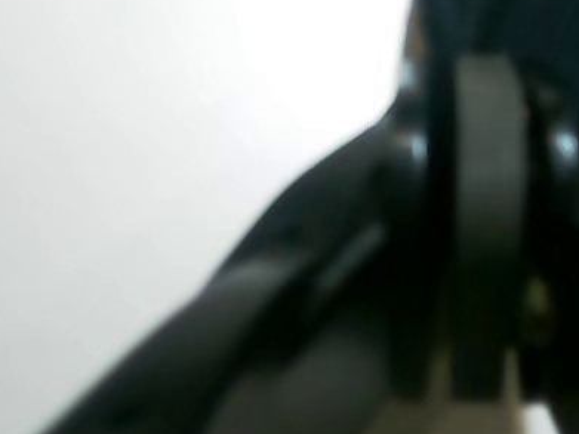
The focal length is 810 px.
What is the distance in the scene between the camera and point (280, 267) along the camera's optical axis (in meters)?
0.081

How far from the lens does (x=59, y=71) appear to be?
0.127 meters

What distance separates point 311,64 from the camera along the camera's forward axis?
12.6 centimetres

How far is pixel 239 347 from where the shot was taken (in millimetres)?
72

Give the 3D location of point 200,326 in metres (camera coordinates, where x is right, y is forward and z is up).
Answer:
(-0.007, 0.074, -0.009)

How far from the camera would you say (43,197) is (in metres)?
0.124

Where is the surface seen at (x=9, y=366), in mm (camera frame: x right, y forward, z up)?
(-36, 119, -20)

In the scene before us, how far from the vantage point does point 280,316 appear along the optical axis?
76mm

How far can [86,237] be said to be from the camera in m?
0.122

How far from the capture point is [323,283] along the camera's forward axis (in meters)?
0.081

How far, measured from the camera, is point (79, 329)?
12.0cm

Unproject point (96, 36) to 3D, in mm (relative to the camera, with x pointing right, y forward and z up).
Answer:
(-28, 128, 28)
